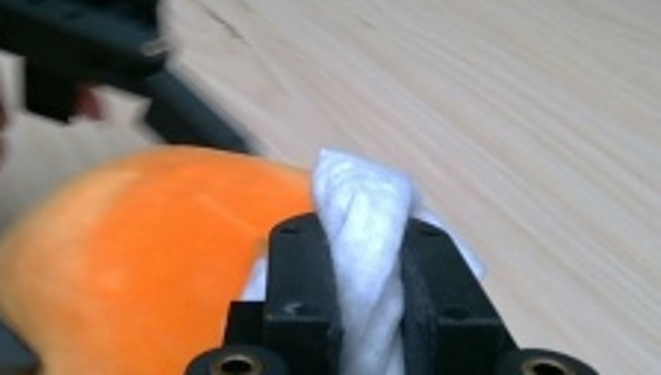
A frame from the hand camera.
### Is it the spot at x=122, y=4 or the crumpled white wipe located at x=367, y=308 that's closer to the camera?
crumpled white wipe located at x=367, y=308

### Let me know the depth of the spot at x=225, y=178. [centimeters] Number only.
13.4

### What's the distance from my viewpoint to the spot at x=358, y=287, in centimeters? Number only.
9.1

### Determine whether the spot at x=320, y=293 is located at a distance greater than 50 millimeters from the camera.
yes

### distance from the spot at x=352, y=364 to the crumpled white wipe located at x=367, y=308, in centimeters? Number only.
0.8

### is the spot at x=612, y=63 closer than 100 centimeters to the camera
yes

